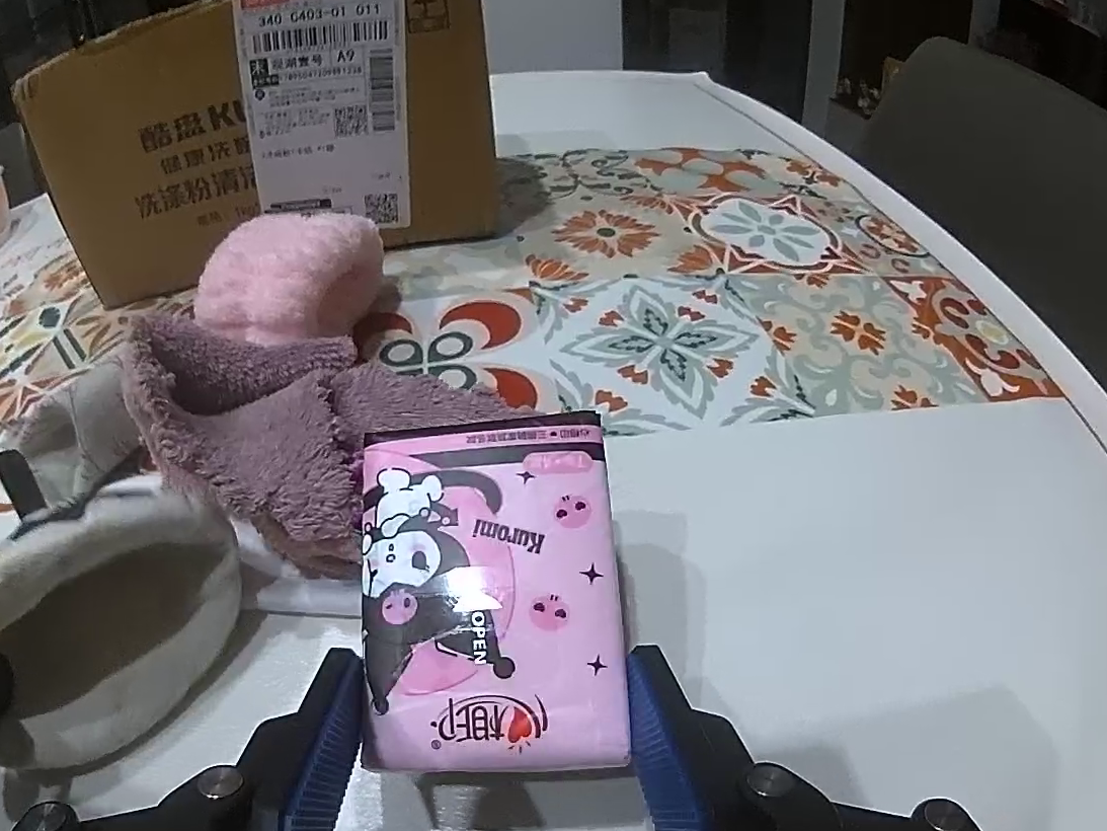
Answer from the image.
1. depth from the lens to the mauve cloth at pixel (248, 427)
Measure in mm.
146mm.
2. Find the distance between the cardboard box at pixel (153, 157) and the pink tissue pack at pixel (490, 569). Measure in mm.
262mm.
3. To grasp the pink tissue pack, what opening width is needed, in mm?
49mm.
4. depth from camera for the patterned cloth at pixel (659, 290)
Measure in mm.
252mm.
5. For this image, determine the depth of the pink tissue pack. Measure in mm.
118mm.
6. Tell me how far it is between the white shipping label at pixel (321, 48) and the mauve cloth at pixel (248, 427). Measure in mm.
181mm.
